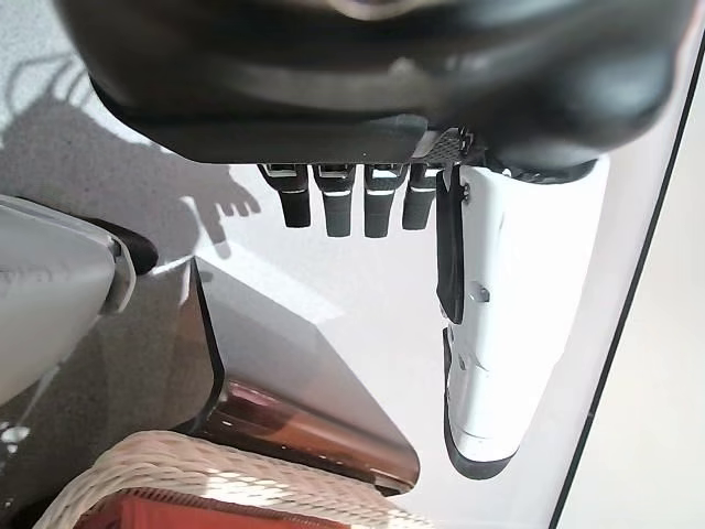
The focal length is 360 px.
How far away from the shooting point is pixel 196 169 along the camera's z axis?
21.67 inches

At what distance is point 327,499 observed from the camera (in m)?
0.263

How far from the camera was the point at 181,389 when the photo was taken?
0.601 m
